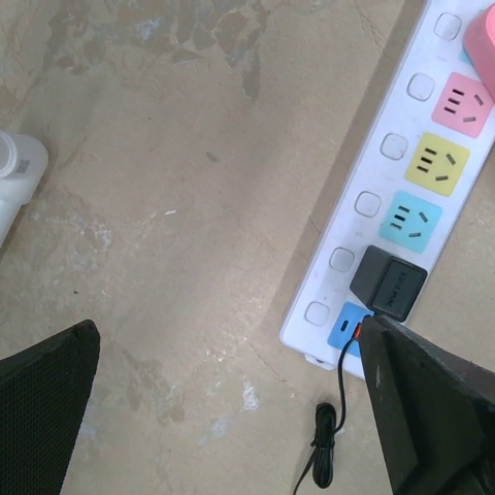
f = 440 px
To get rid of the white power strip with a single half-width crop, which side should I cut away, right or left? Right.
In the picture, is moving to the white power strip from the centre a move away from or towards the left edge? Away from.
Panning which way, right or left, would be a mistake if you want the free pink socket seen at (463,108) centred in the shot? Left.
